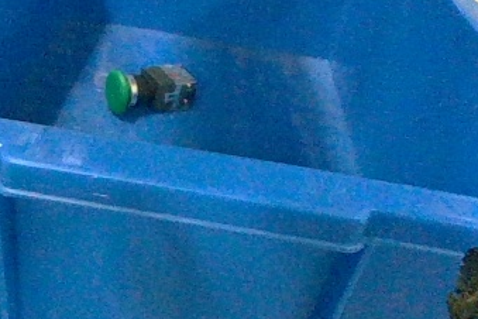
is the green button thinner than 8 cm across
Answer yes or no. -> yes
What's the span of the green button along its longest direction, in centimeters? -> ~8.2 cm
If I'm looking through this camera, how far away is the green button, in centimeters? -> ~51.0 cm
